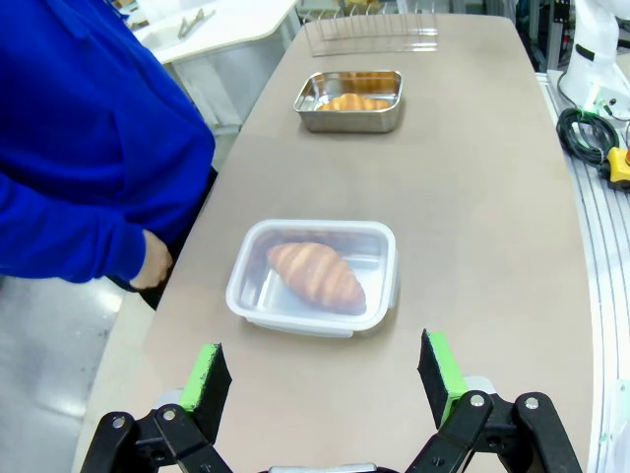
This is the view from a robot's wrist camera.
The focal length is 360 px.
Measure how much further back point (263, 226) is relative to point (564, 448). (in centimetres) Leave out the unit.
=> 39.1
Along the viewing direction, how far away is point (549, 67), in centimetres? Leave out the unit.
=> 142.0
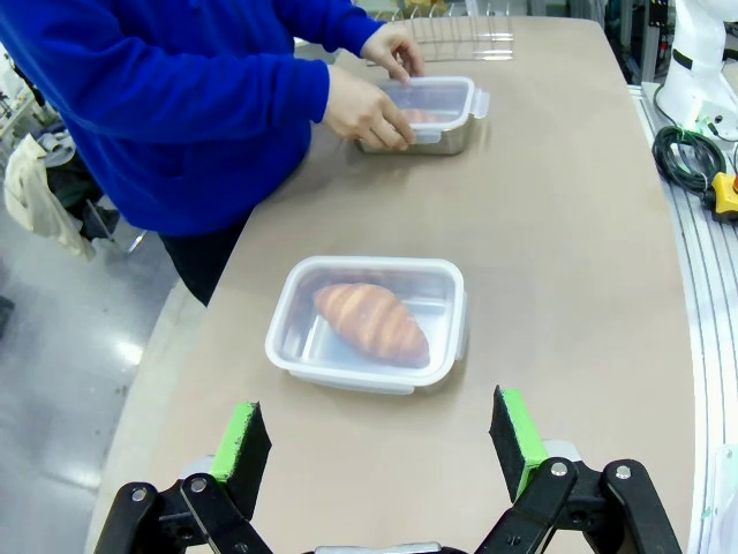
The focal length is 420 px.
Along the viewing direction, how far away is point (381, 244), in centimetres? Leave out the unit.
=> 52.5
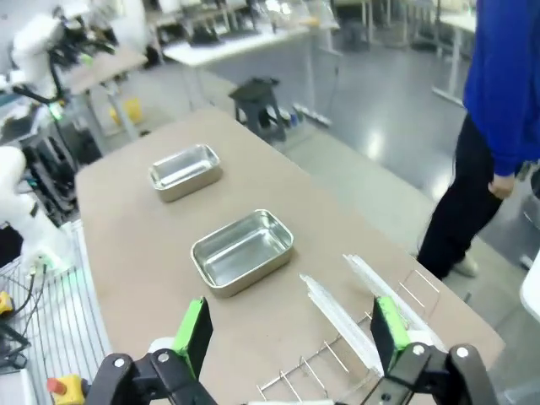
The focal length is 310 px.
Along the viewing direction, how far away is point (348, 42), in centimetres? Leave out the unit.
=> 416.7
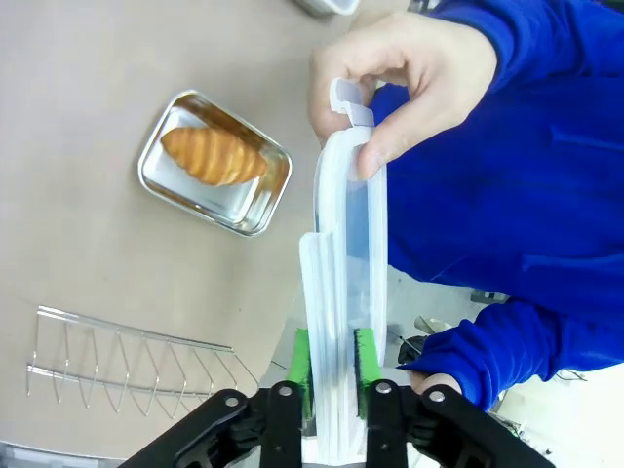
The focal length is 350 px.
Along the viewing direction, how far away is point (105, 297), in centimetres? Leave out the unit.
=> 39.3
